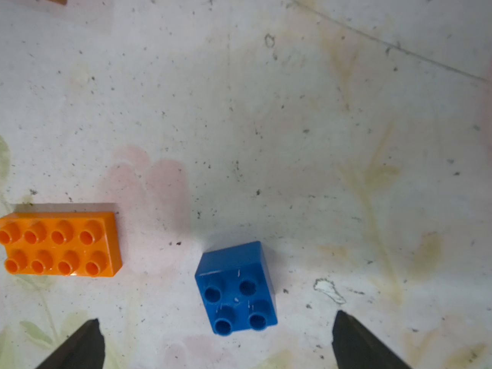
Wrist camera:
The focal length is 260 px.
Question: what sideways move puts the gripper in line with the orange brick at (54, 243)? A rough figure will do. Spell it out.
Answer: Three inches left

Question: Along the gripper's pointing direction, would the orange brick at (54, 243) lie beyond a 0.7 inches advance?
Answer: Yes

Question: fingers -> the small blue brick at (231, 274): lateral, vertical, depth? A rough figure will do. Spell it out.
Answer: Zero inches right / zero inches up / one inch forward

